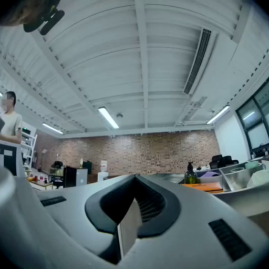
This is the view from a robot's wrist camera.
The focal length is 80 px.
Could you estimate how much farther point (99, 127) is from the camera than point (65, 111) in feet? Answer in JSON. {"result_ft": 6.5}
Could you estimate how much farther point (127, 165) is from the camera than point (89, 87) in feet? Answer in JSON. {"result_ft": 6.2}
Could you estimate how much farther point (123, 127) is from the camera than point (119, 84) in feet? Answer in JSON. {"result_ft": 9.0}
What's the depth to point (117, 74) in feet? Answer in JSON. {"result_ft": 6.6}
